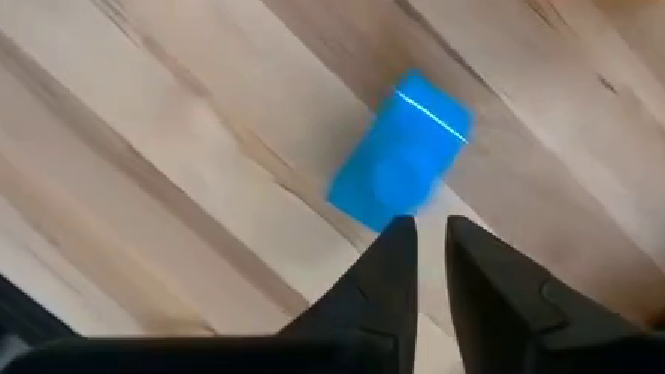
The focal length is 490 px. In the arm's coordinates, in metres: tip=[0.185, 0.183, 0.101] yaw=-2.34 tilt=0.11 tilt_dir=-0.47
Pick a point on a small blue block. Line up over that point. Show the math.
Small blue block: pixel (399, 163)
Spot straight below the gripper: (425, 154)
Error right in the picture: about -0.009 m
Error up in the picture: about -0.003 m
Picture right, in the arm's axes = (cos(yaw), sin(yaw)) = (cos(-2.34), sin(-2.34)) = (-0.696, -0.718)
Picture up, in the arm's axes = (-sin(yaw), cos(yaw)) = (0.718, -0.696)
Move = error right * picture right + error up * picture up = -0.009 * (-0.696, -0.718) + (-0.003) * (0.718, -0.696) = (0.004, 0.009) m
Target = tip + move = (0.185, 0.183) + (0.004, 0.009) = (0.189, 0.192) m
Length of the move = sqrt(0.004^2 + 0.009^2) = 0.010 m
Already lined up (within 0.02 m)? 0.010 < 0.02, so yes
